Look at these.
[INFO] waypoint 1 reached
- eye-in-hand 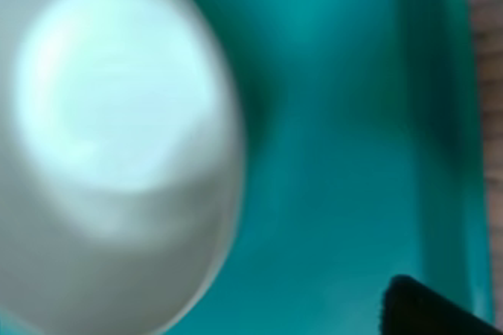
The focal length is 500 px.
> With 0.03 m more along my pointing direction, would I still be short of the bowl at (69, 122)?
yes
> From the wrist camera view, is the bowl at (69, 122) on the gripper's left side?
yes
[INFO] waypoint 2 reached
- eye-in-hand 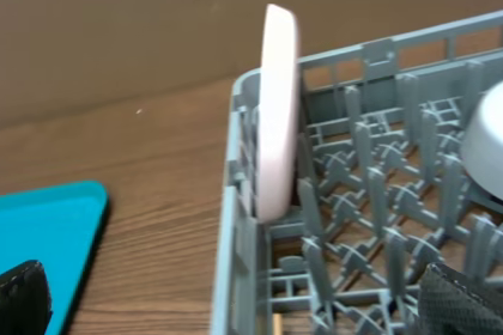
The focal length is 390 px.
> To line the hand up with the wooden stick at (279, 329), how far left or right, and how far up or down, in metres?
0.036 m to the right and 0.187 m down should do it.
